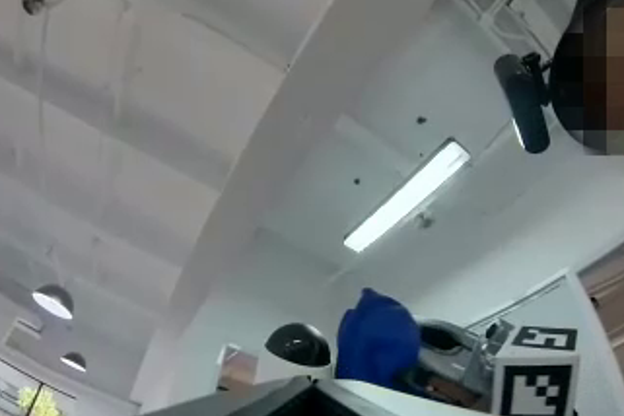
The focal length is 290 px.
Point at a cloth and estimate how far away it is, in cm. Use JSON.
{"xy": [378, 335], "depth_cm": 26.8}
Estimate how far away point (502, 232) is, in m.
2.474
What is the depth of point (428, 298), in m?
2.829
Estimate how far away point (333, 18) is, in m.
0.674
